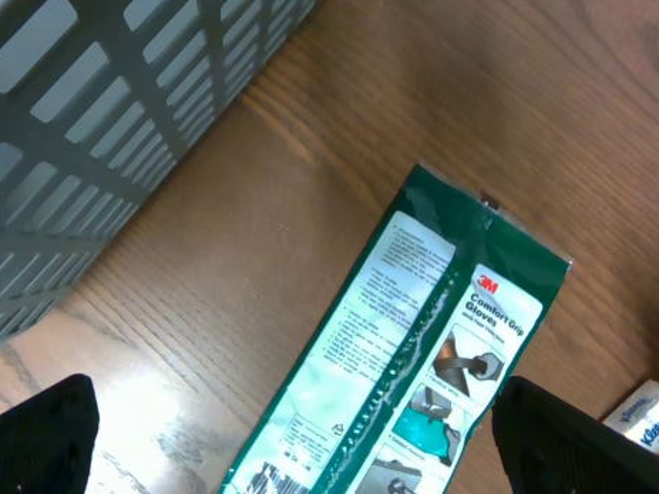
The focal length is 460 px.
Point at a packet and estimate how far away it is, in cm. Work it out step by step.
Pixel: (439, 308)
Edges: (318, 327), (476, 422)
Apparent size = sqrt((476 - 318)^2 + (422 - 327)^2) = 184 px
Physical size ≈ 12.8 cm
Depth = focal length * physical size / apparent size = 460 * 12.8 / 184 = 32.0 cm
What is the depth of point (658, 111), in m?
0.36
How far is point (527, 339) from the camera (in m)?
0.33
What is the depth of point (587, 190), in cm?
35.5
